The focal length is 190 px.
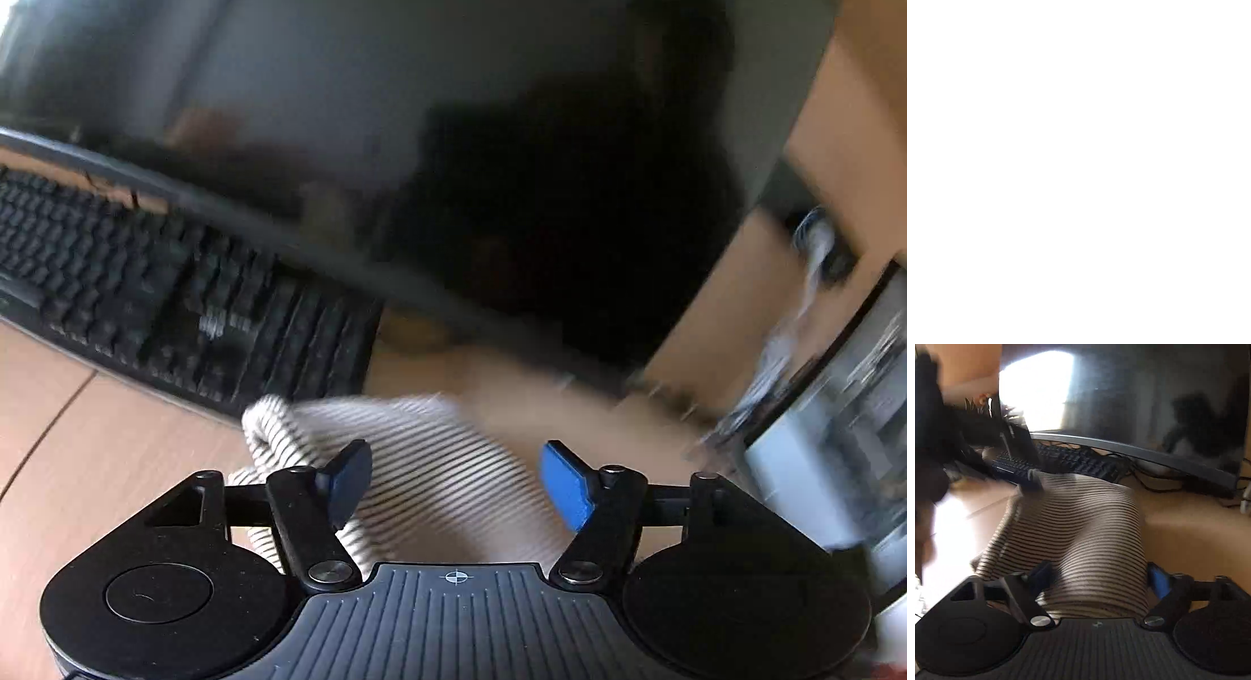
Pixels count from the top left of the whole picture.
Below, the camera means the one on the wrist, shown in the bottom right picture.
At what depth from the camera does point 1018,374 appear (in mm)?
422

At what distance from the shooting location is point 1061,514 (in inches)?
6.87

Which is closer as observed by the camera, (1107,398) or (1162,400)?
(1162,400)

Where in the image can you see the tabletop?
(1199,540)

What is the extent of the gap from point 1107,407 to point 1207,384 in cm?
16.5

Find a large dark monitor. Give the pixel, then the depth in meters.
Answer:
[1134, 401], 0.239 meters

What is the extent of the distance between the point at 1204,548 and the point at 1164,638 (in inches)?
8.32

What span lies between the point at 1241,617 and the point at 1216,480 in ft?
0.63

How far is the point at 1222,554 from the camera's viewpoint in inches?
7.71

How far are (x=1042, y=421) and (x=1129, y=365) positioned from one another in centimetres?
25.7

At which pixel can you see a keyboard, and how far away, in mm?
[1069,462], 369 mm

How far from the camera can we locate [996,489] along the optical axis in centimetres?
41.0

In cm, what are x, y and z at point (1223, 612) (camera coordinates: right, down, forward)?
(4.9, 3.6, 4.8)

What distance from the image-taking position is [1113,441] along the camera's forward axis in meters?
0.29

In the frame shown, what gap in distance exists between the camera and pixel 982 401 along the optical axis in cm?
112.7

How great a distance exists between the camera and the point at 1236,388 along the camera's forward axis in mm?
126

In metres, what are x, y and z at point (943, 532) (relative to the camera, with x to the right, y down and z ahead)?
(-0.258, 0.035, 0.286)

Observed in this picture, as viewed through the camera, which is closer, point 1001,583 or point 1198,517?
point 1001,583

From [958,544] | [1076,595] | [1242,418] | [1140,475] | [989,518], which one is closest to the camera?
[1076,595]

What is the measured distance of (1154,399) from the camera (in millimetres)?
214
